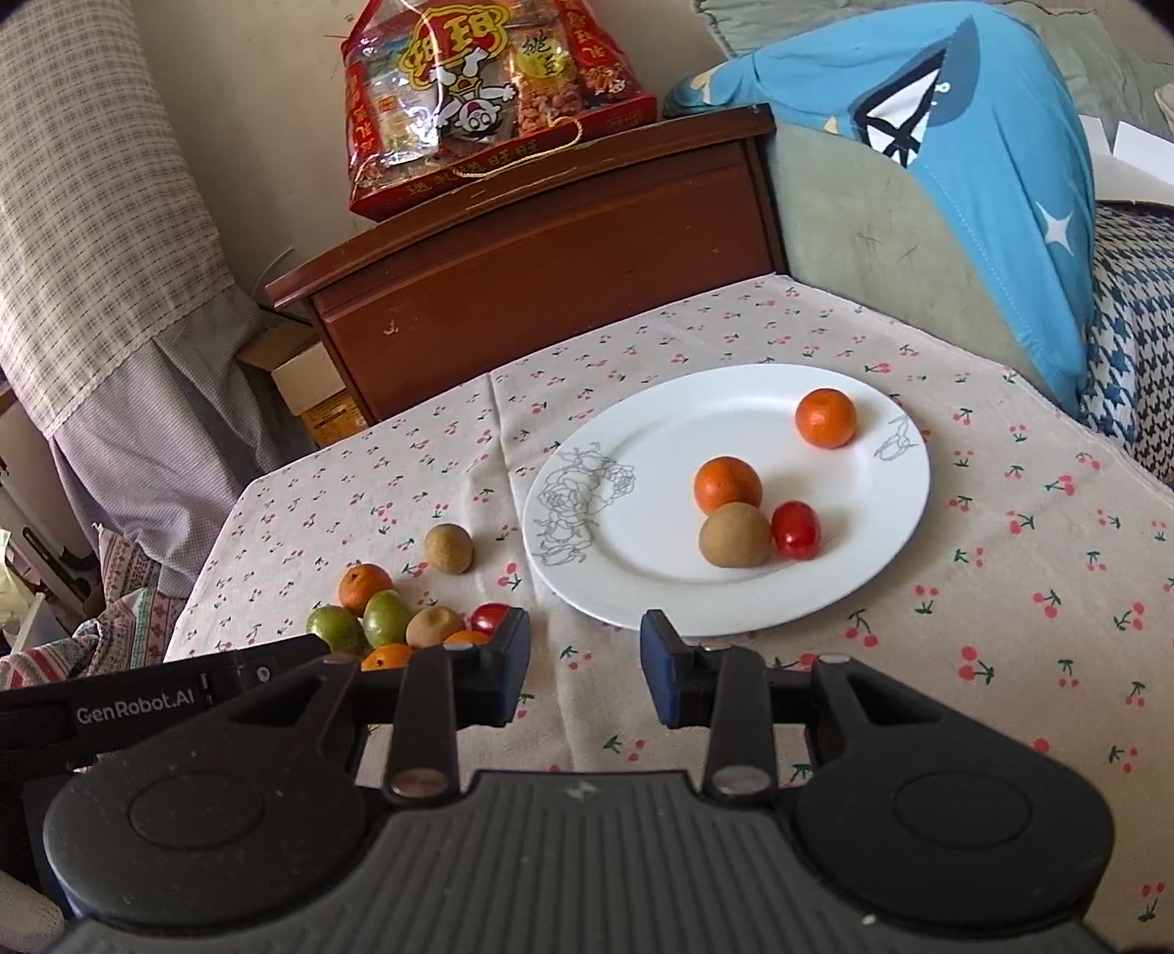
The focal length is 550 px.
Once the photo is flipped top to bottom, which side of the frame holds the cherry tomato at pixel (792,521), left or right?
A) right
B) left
A

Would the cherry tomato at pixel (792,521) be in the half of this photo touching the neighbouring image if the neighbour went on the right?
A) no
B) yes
B

